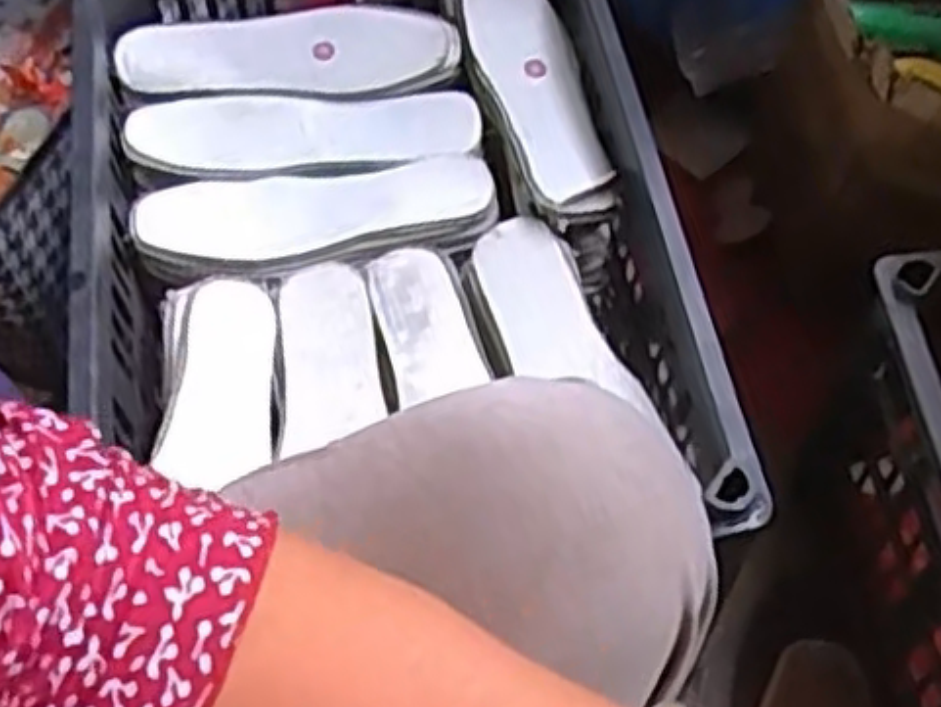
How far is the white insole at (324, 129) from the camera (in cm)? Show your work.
Endpoints: (120, 141), (483, 129)
True span ≈ 24.2 cm
Span in the image = √((483 − 120)² + (141 − 129)²) = 363 px
Focal length ≈ 1160 px
Depth = focal length × true span / span in the image = 1160 × 24.2 / 363 = 77.3 cm
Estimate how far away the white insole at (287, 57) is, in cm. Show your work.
Endpoints: (113, 51), (461, 51)
True span ≈ 23.7 cm
Span in the image = 461 − 113 = 348 px
Depth = focal length × true span / span in the image = 1160 × 23.7 / 348 = 79.0 cm
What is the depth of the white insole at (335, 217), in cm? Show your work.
Endpoints: (131, 240), (497, 201)
True span ≈ 23.6 cm
Span in the image = √((497 − 131)² + (240 − 201)²) = 368 px
Depth = focal length × true span / span in the image = 1160 × 23.6 / 368 = 74.4 cm
